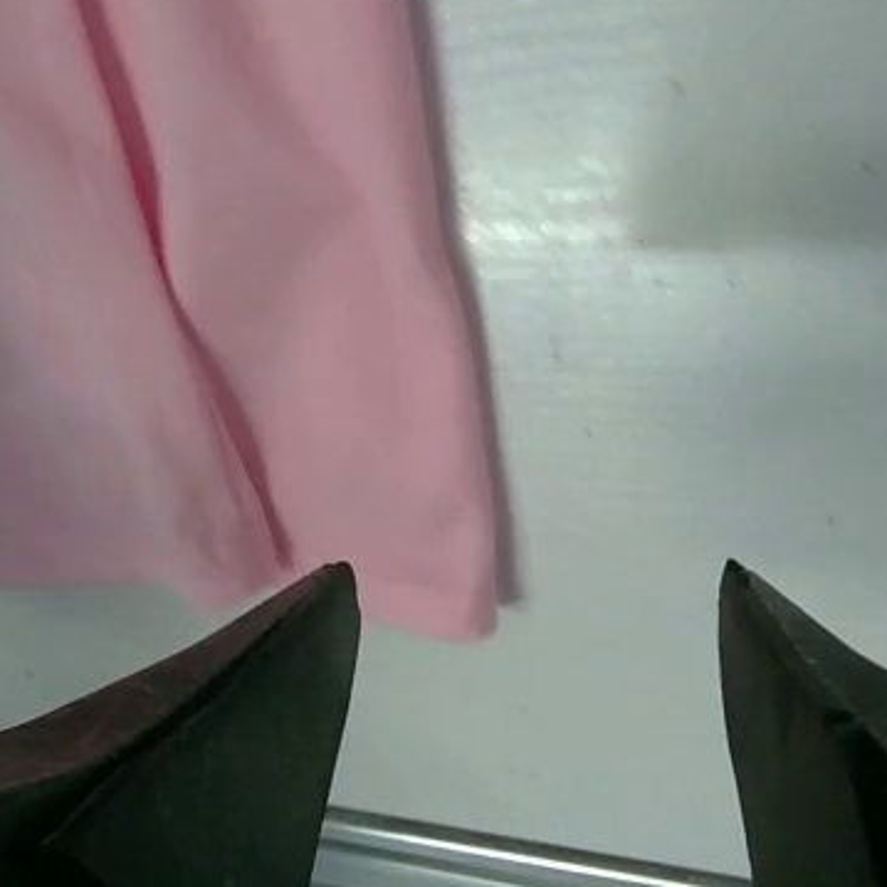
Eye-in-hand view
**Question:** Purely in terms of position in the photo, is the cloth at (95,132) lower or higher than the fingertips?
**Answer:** Higher

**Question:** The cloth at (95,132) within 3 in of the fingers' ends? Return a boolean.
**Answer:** False

